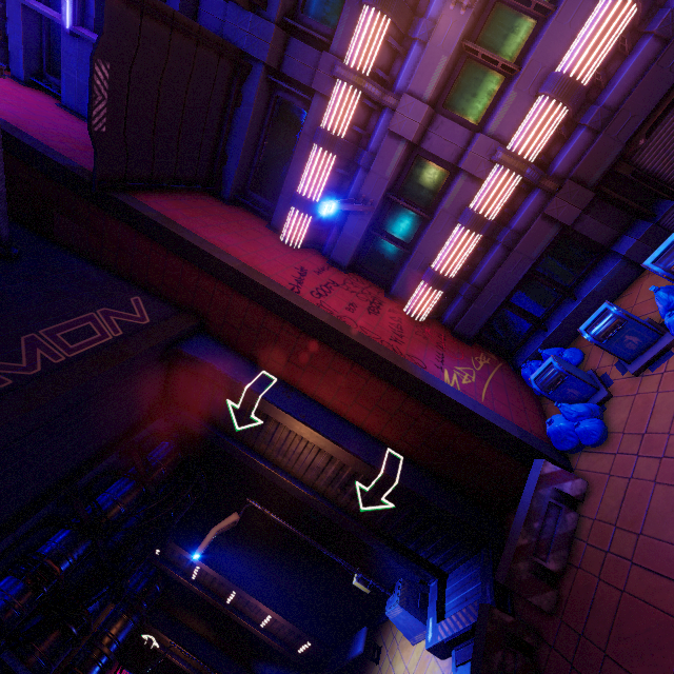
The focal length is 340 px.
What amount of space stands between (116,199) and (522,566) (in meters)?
11.8

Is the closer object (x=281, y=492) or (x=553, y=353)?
(x=553, y=353)

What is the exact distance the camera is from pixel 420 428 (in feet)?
27.1

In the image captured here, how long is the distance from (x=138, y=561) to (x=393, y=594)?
6875 millimetres

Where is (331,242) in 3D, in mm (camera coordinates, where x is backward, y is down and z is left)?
(-11367, -3179, 195)

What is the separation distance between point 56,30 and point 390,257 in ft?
46.8

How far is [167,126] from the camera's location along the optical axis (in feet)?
29.4

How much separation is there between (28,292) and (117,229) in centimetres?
248

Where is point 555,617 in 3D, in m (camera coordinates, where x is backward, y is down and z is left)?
(-5.81, 4.84, -3.77)

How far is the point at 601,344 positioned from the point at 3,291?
43.0 ft

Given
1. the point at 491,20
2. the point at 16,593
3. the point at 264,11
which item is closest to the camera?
the point at 16,593

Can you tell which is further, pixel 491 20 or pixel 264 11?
pixel 264 11

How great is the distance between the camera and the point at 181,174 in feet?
33.7

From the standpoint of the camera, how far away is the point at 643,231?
834cm

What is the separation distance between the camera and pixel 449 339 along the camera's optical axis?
10.5 m

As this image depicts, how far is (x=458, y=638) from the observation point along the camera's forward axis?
709cm

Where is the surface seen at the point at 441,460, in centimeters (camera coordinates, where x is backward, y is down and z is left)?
(-845, 310, -263)

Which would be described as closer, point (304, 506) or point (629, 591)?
point (629, 591)

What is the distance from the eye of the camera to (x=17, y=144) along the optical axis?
8484 mm

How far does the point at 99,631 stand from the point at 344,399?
571 inches

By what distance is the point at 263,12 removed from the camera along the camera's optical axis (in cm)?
912

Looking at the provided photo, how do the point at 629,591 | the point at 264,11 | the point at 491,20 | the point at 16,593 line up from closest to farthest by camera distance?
1. the point at 629,591
2. the point at 16,593
3. the point at 491,20
4. the point at 264,11

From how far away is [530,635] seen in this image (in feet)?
19.2
